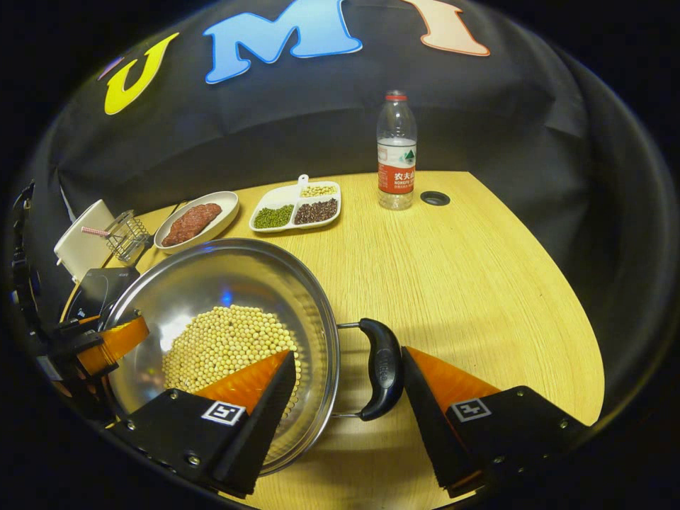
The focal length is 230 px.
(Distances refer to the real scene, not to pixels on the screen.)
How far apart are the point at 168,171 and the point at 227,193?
0.25 m

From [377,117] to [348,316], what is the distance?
16.99 inches

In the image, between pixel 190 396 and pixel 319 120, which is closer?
pixel 190 396

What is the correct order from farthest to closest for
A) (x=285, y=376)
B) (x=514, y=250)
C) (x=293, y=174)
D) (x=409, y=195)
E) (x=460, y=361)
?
(x=293, y=174) → (x=409, y=195) → (x=514, y=250) → (x=460, y=361) → (x=285, y=376)

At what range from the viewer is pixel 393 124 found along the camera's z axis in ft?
0.87

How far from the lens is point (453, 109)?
0.35 meters

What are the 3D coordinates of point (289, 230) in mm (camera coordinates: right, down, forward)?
(-82, -45, 360)

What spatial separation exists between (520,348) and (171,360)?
383mm

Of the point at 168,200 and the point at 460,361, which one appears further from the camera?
the point at 168,200

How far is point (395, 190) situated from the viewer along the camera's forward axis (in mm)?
337

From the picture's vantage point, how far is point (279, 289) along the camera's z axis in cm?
21.1

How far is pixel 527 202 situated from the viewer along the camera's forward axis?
454 mm

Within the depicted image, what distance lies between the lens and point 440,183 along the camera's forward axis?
43.1 cm

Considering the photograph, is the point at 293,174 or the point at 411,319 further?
the point at 293,174

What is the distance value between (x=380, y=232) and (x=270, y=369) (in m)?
0.26

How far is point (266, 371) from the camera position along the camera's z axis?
0.357ft

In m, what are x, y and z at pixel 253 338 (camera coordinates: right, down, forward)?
(-0.087, 0.095, 0.204)

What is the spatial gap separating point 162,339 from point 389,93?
476 mm

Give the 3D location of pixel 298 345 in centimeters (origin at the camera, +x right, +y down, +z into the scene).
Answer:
(-3.7, 9.2, 18.8)

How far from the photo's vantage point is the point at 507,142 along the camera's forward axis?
1.218 ft

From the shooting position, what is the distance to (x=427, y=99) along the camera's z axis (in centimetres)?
34.0

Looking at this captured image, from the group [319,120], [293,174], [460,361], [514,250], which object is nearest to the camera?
[460,361]

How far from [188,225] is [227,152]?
22.1 cm
